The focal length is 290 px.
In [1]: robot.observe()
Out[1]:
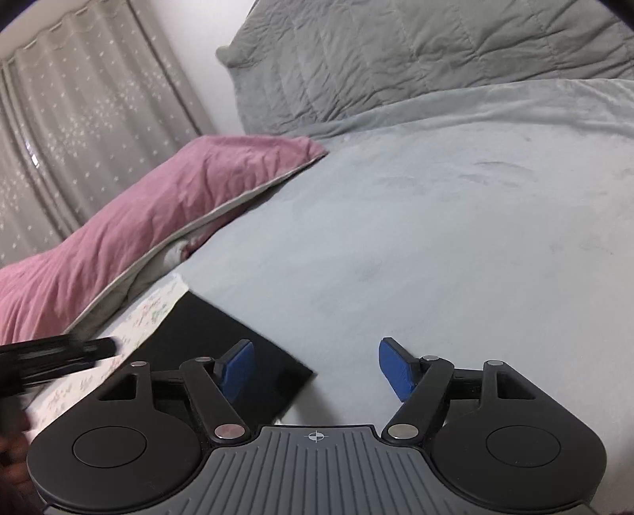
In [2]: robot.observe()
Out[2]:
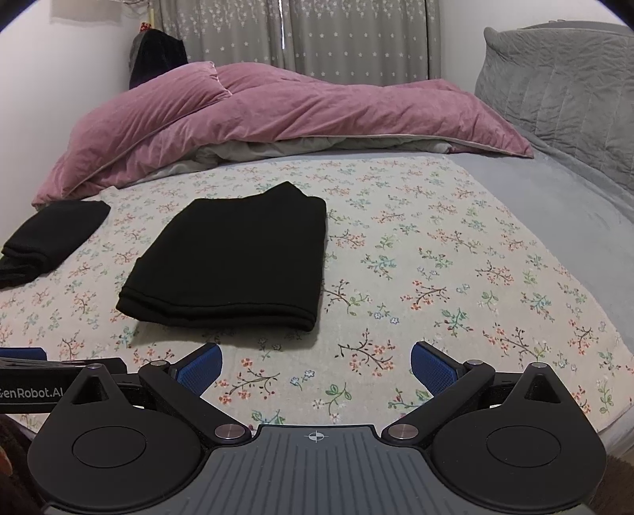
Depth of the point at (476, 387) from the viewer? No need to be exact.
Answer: 3in
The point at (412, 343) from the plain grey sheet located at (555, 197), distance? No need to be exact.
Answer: 25in
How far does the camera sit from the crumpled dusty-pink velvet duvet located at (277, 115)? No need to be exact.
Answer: 30in
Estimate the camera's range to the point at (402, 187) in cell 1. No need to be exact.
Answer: 12in
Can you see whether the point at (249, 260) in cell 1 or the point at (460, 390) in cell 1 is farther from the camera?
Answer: the point at (249, 260) in cell 1
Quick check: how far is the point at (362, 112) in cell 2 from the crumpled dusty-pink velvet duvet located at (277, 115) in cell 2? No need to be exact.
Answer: 10in
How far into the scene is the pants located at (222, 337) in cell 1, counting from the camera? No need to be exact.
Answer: 8in
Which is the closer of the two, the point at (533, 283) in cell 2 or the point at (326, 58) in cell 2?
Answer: the point at (533, 283) in cell 2
